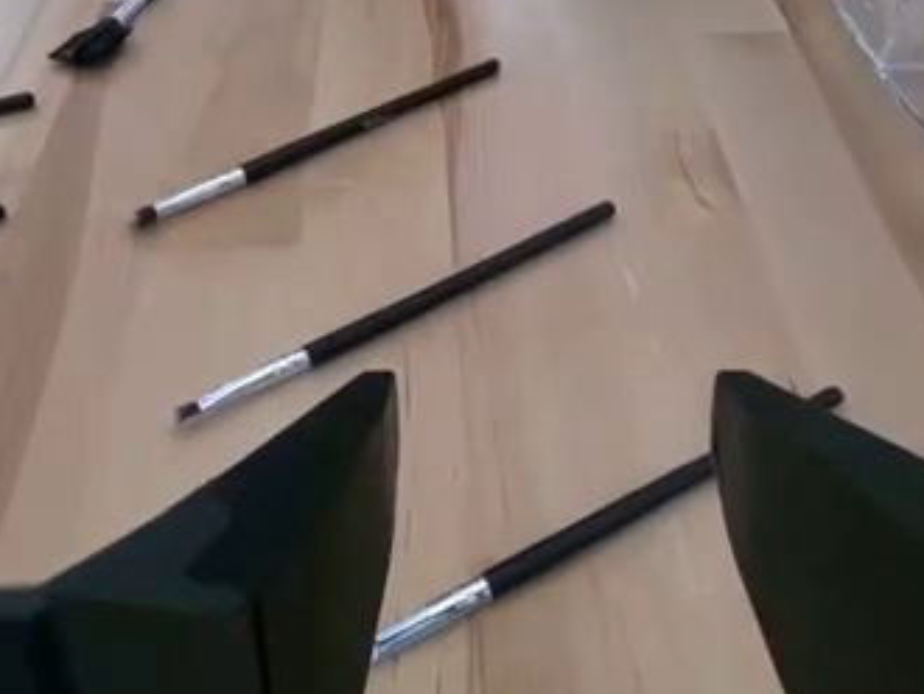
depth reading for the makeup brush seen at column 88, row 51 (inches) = 13.4
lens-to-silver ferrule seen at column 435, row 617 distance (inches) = 7.6
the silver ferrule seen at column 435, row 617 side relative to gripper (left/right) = left
